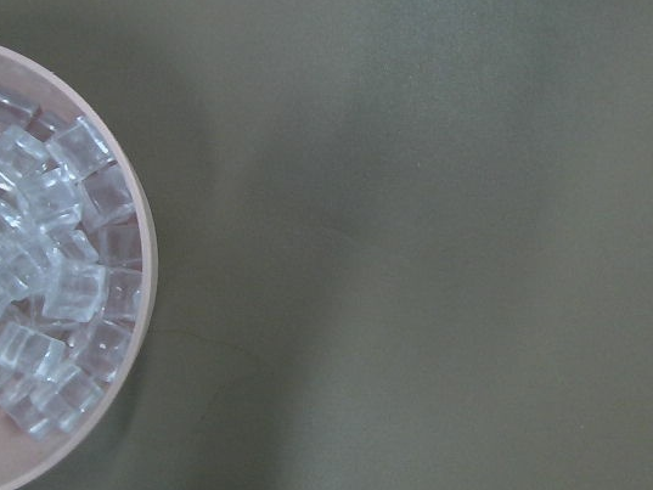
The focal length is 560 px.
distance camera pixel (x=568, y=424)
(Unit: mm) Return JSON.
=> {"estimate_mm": 322}
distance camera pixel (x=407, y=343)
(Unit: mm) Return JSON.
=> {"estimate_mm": 322}
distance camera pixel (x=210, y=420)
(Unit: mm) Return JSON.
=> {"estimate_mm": 322}
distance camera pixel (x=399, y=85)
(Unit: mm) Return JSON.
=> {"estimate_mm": 323}
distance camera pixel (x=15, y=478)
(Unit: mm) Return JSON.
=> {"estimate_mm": 230}
